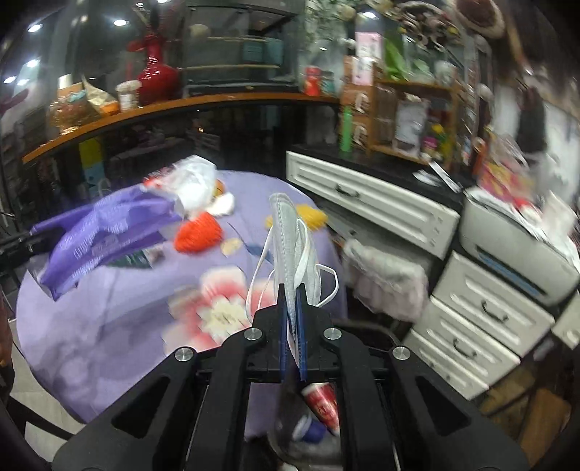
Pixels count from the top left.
**Question:** Would the surface at column 226, row 157 be farther from the viewpoint than the surface at column 208, row 379?
A: Yes
B: No
**Answer:** A

**Question:** In three-dimensional space, how far apart are the surface at column 208, row 379 and the surface at column 203, row 408?
**Answer:** 2.1 cm

**Question:** distance from the surface at column 253, row 150 to the surface at column 223, row 334?
A: 173.7 cm
B: 117.0 cm
**Answer:** A

**Question:** How distant is the surface at column 119, row 199 from the surface at column 240, row 60?
A: 136.0 cm
B: 462.7 cm
C: 250.9 cm
**Answer:** A

**Question:** Give me the depth of the surface at column 240, row 60.
A: 183.3 cm
B: 101.7 cm
**Answer:** B

**Question:** How far into the scene is the surface at column 253, row 150, counting from the camera?
A: 1821.5 cm
B: 174.1 cm
C: 380.8 cm
D: 832.8 cm
**Answer:** B

